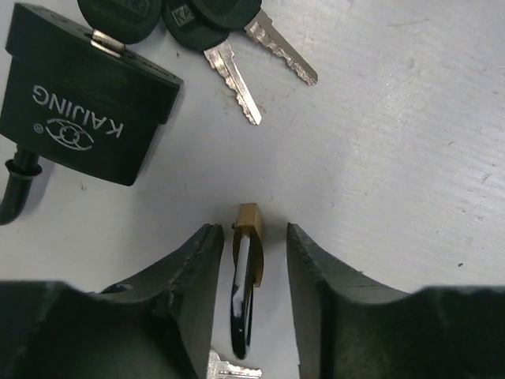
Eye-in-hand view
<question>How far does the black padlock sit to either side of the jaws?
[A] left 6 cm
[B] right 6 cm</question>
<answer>A</answer>
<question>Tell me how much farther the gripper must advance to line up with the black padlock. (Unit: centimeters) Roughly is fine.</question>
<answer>1 cm</answer>
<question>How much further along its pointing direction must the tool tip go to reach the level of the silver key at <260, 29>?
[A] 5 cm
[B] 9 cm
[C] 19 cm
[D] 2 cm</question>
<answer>A</answer>
